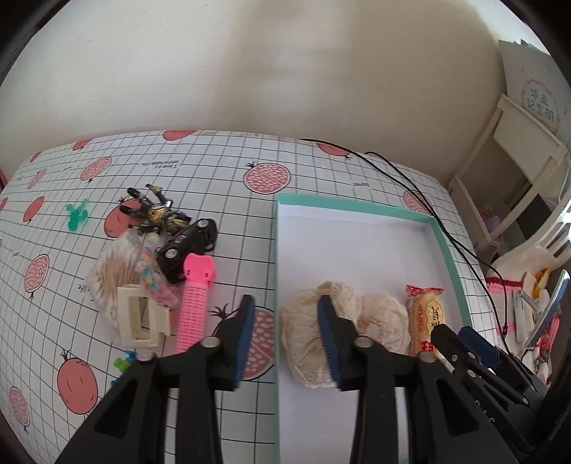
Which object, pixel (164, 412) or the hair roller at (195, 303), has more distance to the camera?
The hair roller at (195, 303) is deeper.
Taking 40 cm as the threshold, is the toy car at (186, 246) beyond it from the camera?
No.
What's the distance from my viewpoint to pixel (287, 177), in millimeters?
Somewhere near 301 mm.
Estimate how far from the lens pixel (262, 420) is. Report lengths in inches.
That's 5.5 in.
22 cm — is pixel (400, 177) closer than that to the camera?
No.
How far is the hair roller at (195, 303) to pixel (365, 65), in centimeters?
Around 45.6 cm.
